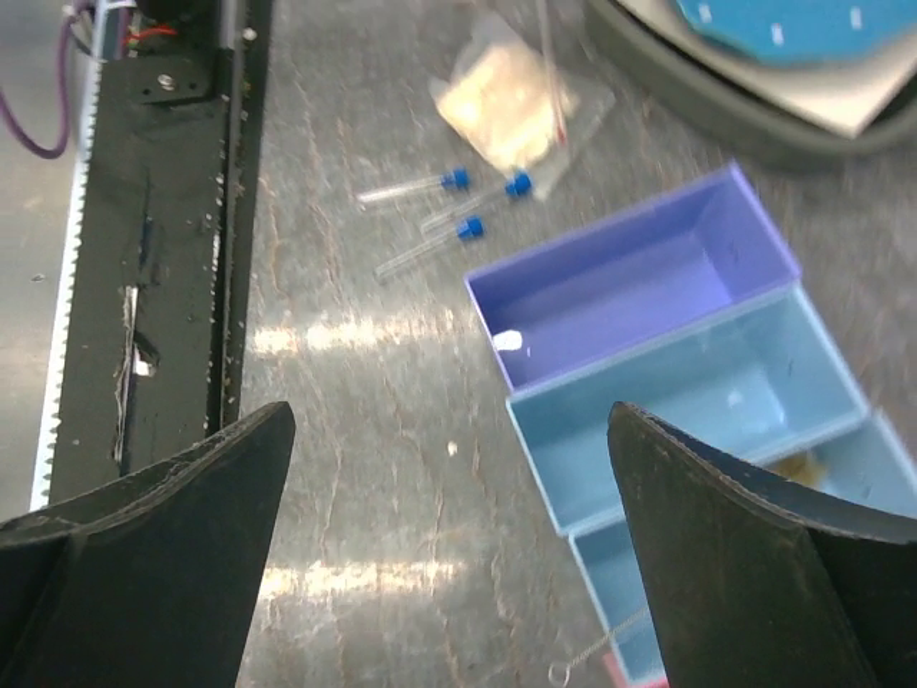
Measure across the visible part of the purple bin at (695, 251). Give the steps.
True size ≈ 17.8 cm
Opposite edges: (489, 336), (769, 219)
Size in the image = √((769 − 489)² + (336 − 219)²) = 303 px
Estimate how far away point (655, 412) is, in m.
0.355
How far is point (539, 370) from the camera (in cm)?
37.0
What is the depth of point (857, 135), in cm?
35.0
